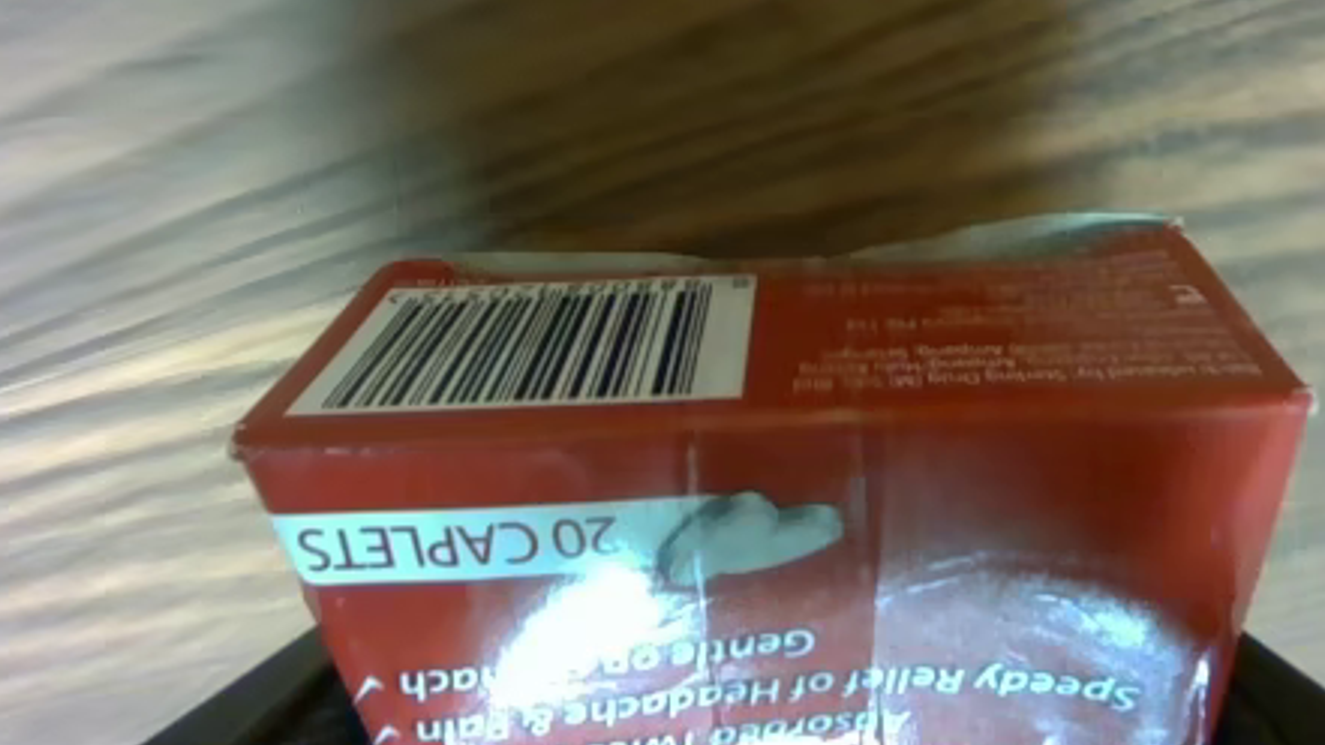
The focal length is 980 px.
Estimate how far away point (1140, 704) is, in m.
0.070
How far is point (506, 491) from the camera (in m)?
0.062
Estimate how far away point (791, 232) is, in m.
0.112
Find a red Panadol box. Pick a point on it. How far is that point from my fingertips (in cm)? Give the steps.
Where the fingertips would meet: pixel (767, 627), depth ≈ 9.5 cm
Red Panadol box: pixel (767, 533), depth ≈ 6.4 cm
Forward = object depth − fingertip depth = 6.4 − 9.5 = -3.1 cm
Right of the fingertips ≈ 0.0 cm
Down from the fingertips ≈ -1.8 cm
Total distance = √(forward² + right² + down²) = √((-3.1)² + 0.0² + (-1.8)²) = 3.6 cm
